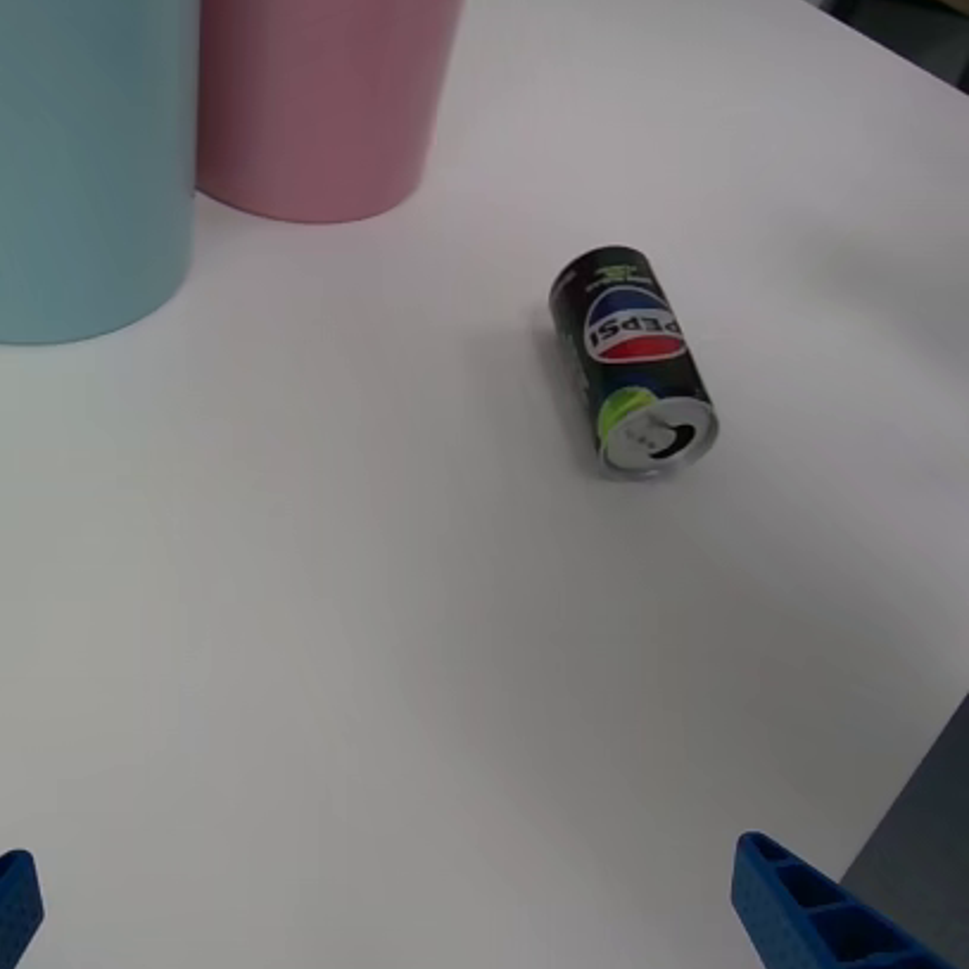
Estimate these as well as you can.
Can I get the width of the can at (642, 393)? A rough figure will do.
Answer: Around 48 millimetres across.
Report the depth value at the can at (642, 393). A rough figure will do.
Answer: Somewhere near 390 millimetres.
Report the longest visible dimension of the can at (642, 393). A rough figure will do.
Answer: It comes to about 110 millimetres.
